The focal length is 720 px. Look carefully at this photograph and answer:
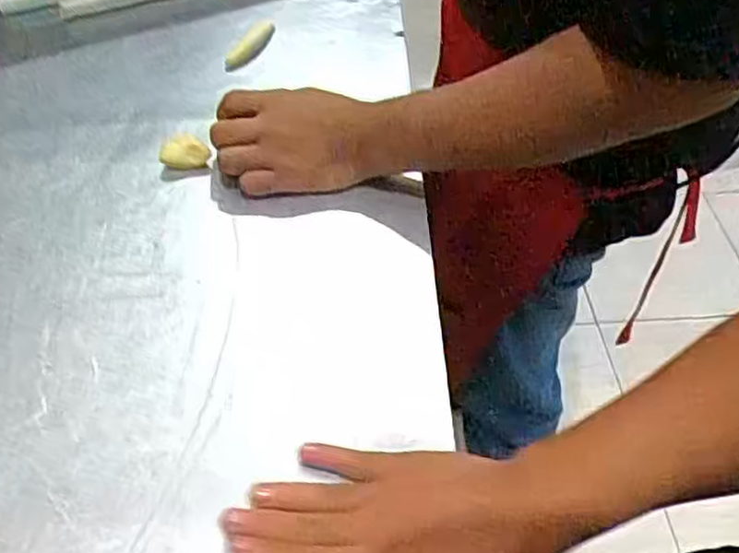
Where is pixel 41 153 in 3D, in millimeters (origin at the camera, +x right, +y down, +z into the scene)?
(-265, -100, 579)

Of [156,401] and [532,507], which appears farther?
[156,401]

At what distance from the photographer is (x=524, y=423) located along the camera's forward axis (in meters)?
0.942

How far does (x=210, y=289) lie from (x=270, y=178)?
104mm

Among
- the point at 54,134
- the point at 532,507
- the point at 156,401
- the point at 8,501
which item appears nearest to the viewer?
the point at 532,507

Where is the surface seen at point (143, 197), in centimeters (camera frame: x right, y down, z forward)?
(-17.6, -6.1, 55.8)

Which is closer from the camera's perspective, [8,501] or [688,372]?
[688,372]

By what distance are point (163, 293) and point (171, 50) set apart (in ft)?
0.960

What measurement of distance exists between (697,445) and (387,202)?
301 millimetres

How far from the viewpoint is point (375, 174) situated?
0.566 m

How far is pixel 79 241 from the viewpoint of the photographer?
0.528 meters

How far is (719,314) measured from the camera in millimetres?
1603

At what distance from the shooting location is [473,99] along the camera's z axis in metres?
0.506

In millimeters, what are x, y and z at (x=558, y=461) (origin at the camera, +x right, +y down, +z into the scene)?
(94, 92, 356)

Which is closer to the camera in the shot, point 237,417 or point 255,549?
point 255,549

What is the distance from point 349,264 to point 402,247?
43mm

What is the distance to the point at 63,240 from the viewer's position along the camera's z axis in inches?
20.75

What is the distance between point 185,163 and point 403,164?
0.174m

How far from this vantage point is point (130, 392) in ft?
1.478

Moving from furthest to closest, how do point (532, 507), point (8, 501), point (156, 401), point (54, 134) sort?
point (54, 134), point (156, 401), point (8, 501), point (532, 507)

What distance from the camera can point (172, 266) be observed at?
51.6 cm

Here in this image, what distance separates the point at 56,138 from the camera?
0.597 m

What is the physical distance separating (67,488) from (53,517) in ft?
0.056
